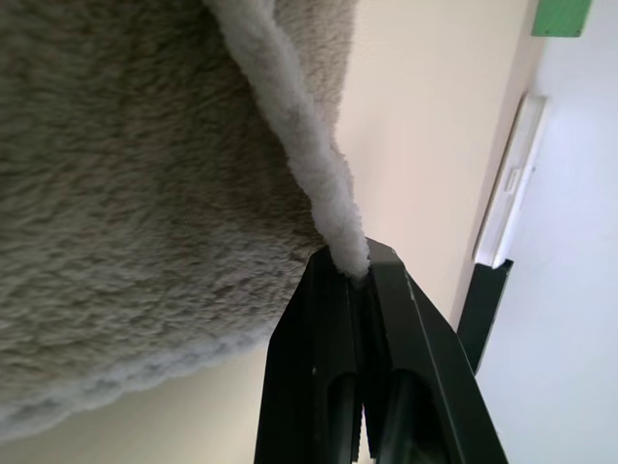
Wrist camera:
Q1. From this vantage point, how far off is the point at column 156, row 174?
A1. 6.6 cm

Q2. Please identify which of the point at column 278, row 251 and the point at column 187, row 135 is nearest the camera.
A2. The point at column 187, row 135

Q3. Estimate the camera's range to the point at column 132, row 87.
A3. 6.1 cm

